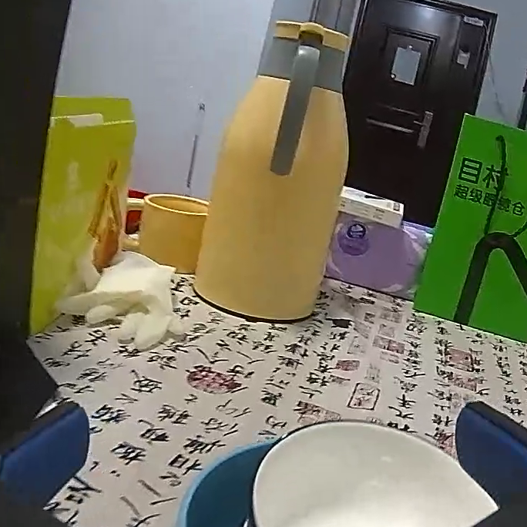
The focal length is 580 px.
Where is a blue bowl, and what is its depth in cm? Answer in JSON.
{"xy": [216, 516], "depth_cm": 24.0}
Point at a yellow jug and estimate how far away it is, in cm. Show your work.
Location: (277, 200)
Endpoints: (249, 317), (312, 24)
Span in pixels = sqrt((312 - 249)^2 + (317 - 24)^2) = 300 px
Real span: about 31.2 cm
Depth = focal length * real span / span in pixels = 580 * 31.2 / 300 = 60.3 cm
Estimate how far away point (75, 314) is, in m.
0.505
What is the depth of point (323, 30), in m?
0.553
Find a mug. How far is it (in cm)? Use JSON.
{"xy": [173, 231], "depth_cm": 69.1}
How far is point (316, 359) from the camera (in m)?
0.555
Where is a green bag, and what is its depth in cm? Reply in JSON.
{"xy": [501, 231], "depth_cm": 71.6}
